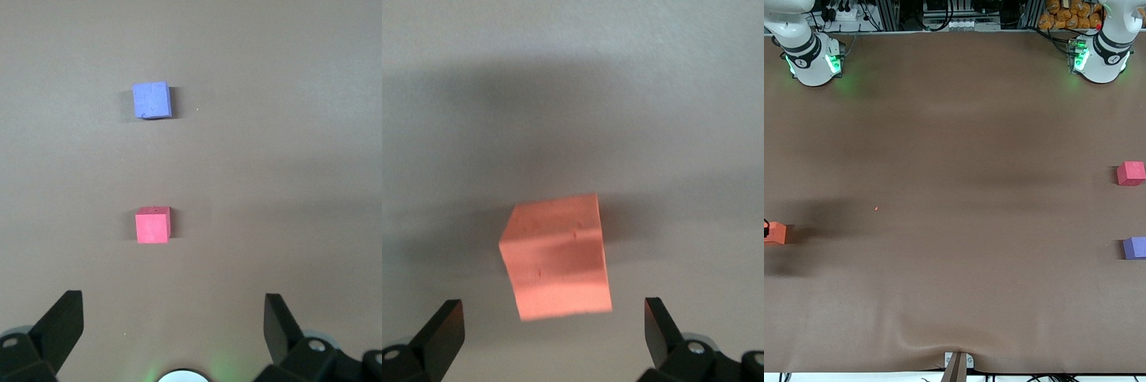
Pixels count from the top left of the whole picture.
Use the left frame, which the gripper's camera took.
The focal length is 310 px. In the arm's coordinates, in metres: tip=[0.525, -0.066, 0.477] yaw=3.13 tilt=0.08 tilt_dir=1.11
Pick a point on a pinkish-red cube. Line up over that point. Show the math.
Pinkish-red cube: at (153, 225)
Where the gripper would land: (196, 187)
Offset right in the picture ~ -0.083 m
Offset up in the picture ~ -0.066 m
Picture right, in the arm's axes = (cos(yaw), sin(yaw)) = (cos(3.13), sin(3.13)) = (-1.000, 0.012)
Picture up, in the arm's axes = (-sin(yaw), cos(yaw)) = (-0.012, -1.000)
Move = offset right * picture right + offset up * picture up = -0.083 * (-1.000, 0.012) + (-0.066) * (-0.012, -1.000) = (0.084, 0.065) m
New position = tip + move = (0.525, -0.066) + (0.084, 0.065) = (0.609, -0.001) m
Length of the move = sqrt(0.084**2 + 0.065**2) = 0.106 m
Lined up before the move (within 0.02 m)? 0.106 >= 0.02, so no
